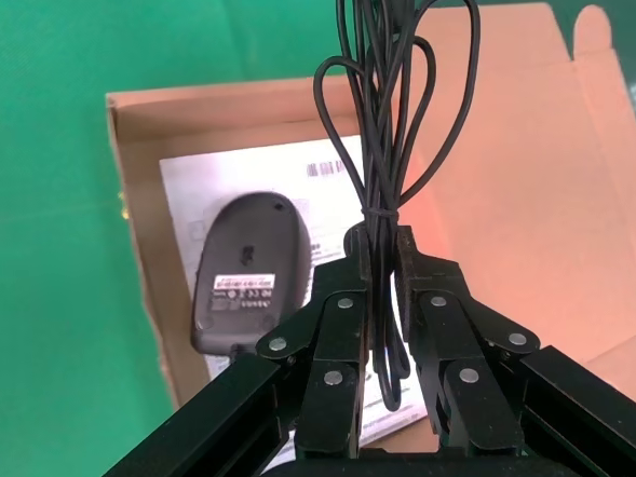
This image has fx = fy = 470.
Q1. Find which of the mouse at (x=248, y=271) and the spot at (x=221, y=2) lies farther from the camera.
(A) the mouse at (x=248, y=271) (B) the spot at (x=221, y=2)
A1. B

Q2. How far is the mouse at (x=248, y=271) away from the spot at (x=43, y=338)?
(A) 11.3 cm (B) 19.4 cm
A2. A

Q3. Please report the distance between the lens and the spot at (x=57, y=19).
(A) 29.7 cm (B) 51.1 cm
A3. A

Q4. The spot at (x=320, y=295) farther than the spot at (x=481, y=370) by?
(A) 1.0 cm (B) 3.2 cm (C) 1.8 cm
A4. B

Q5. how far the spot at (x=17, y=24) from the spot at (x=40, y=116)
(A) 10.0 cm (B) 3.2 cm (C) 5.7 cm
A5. C

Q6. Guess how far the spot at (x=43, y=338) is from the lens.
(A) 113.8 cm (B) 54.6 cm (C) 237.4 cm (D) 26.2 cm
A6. D

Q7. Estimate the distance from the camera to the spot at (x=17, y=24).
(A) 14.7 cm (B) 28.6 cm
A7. B

